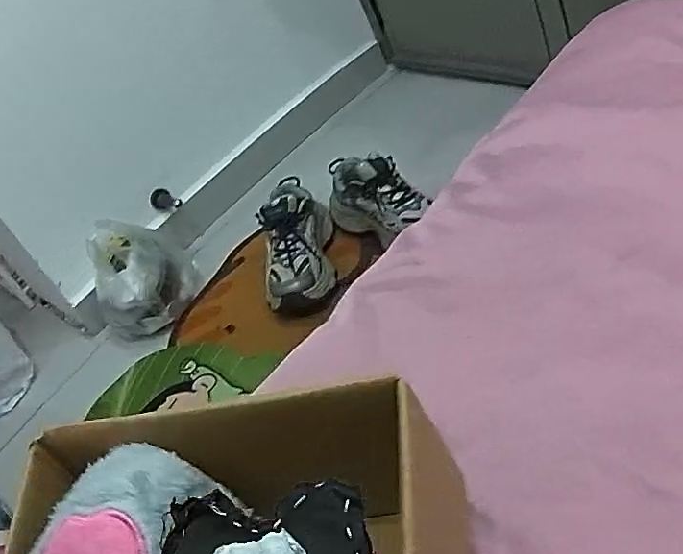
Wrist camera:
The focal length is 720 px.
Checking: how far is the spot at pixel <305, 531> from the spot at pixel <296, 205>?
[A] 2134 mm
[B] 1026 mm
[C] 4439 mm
[B] 1026 mm
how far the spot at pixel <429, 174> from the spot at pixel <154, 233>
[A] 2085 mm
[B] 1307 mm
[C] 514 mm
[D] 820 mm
[C] 514 mm
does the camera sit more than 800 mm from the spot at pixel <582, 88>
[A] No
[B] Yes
[A] No
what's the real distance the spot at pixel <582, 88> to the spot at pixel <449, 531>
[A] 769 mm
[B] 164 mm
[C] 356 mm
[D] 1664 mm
[C] 356 mm
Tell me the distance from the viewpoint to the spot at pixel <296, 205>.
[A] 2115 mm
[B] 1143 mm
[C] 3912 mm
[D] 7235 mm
[B] 1143 mm
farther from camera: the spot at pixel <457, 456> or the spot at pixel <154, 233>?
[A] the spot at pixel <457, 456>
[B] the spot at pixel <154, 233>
[B] the spot at pixel <154, 233>
